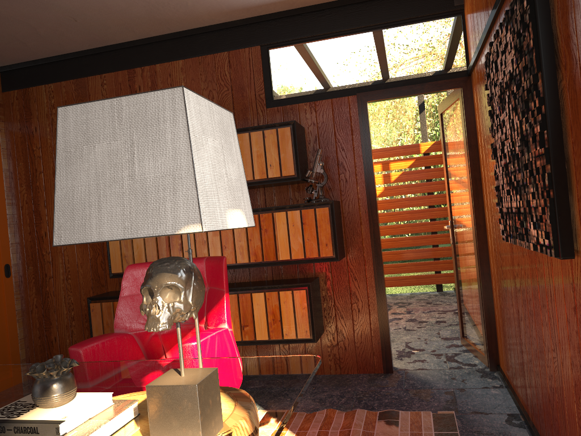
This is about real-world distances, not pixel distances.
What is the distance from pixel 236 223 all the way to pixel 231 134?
0.71ft

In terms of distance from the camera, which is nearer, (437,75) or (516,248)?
(516,248)

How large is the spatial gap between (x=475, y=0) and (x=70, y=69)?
3.00 m

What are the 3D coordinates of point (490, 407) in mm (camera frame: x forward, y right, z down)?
(2704, 1075, 1017)

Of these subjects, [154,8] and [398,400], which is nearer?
[398,400]

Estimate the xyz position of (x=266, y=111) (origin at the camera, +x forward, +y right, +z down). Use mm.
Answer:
(3613, -173, -764)

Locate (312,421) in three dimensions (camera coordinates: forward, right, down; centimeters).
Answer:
(274, 12, 111)

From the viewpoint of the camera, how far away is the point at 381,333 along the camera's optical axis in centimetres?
344

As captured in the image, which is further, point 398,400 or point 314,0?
point 314,0

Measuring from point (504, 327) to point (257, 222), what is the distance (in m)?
1.63

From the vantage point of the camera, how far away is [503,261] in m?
2.75

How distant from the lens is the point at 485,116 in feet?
9.42

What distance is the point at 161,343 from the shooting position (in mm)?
2582

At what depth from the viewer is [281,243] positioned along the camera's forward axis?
3268mm

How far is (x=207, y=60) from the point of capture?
371 centimetres

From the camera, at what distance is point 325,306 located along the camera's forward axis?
3531 mm

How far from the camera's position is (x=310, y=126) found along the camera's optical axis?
3536 millimetres

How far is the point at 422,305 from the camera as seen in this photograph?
5716 mm

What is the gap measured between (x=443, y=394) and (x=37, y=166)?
3461mm

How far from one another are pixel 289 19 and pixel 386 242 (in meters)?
3.74

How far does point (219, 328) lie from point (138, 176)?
142 centimetres

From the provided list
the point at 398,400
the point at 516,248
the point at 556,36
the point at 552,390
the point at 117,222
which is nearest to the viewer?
the point at 117,222

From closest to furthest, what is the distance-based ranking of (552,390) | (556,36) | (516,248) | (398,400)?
(556,36), (552,390), (516,248), (398,400)
